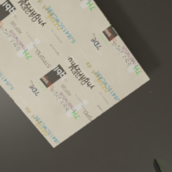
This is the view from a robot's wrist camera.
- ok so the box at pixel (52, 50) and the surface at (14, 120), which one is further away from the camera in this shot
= surface at (14, 120)
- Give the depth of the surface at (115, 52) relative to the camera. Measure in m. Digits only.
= 0.371
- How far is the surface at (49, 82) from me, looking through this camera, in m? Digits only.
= 0.380
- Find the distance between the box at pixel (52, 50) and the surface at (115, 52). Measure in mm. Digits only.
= 84
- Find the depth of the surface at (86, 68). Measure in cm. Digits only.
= 37.5
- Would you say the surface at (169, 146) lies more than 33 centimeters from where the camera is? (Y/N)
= Y
